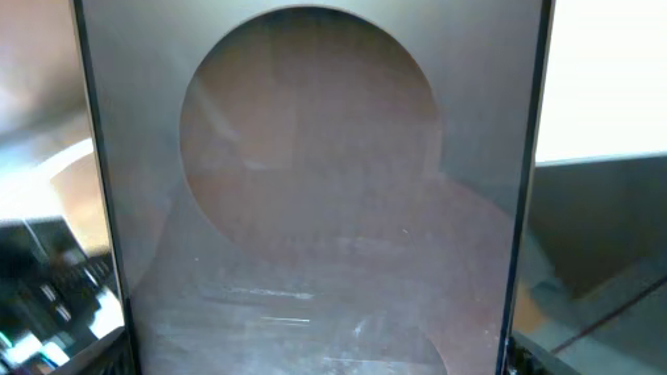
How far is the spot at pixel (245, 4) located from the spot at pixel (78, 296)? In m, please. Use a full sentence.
The straight-line distance between the spot at pixel (245, 4) and the spot at pixel (78, 296) is 0.400 metres.
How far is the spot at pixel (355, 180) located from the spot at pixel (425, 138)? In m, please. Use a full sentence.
The straight-line distance between the spot at pixel (355, 180) and the spot at pixel (425, 138) is 0.013 metres.
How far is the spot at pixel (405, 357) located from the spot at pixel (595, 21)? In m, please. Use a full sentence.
The straight-line distance between the spot at pixel (405, 357) and the spot at pixel (595, 21) is 0.495 metres.
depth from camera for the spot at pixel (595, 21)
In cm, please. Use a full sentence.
Looking through the camera, the spot at pixel (595, 21) is about 45.2 centimetres away.
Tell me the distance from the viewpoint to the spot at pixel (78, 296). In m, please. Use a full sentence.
The range from the camera to the spot at pixel (78, 296) is 0.377 metres.
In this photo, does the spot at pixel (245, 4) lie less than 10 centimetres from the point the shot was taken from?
yes
